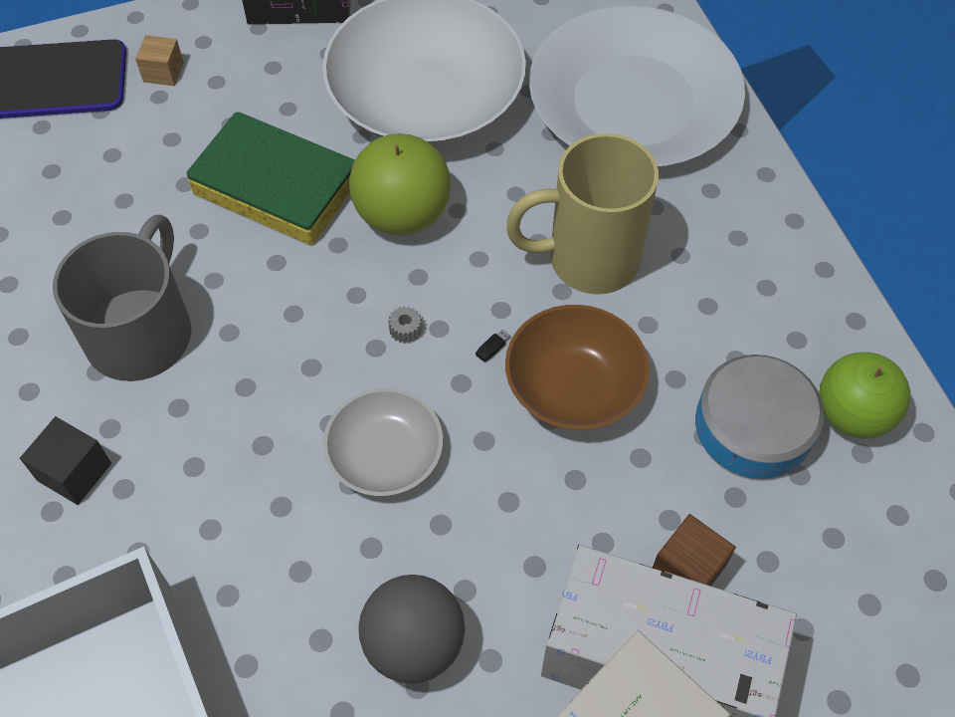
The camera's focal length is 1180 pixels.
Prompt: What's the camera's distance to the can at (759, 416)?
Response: ~82 cm

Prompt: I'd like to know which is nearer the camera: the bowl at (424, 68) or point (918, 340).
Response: the bowl at (424, 68)

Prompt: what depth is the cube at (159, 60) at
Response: ~99 cm

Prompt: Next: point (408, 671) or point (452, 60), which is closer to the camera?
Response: point (408, 671)

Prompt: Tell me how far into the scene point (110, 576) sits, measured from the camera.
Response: ~73 cm

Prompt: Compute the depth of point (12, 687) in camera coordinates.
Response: ~75 cm

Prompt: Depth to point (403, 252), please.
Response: ~93 cm

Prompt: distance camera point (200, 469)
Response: ~83 cm

